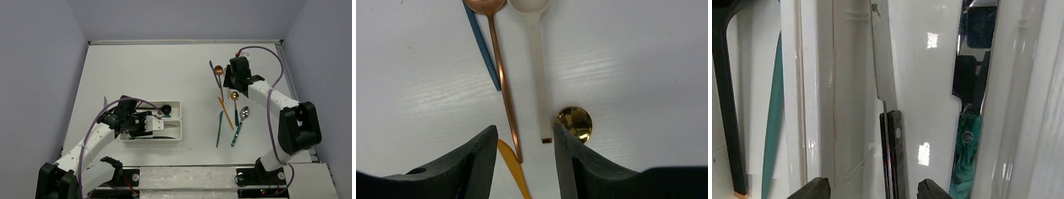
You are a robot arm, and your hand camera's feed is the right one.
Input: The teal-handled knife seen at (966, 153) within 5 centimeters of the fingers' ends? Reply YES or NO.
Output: NO
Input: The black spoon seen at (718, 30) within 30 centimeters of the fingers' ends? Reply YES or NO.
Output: YES
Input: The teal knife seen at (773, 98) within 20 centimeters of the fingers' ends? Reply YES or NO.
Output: YES
